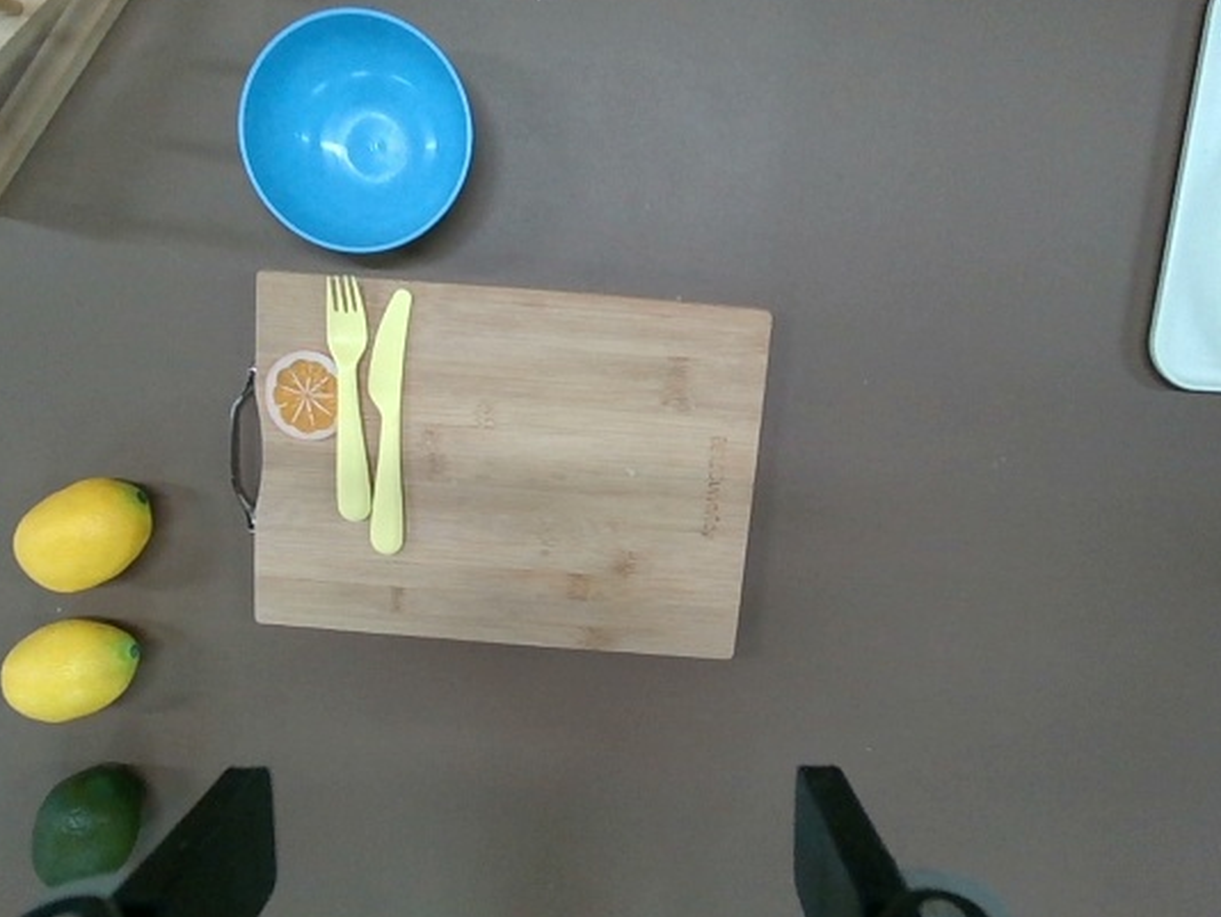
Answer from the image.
Pulling the orange at x=302, y=378 to centre it in the picture: is the trailing edge its right or left side?
left
If an object at the centre and the tray at x=1217, y=332 were listed from left to right, would the tray at x=1217, y=332 be listed after or before the centre object?
after
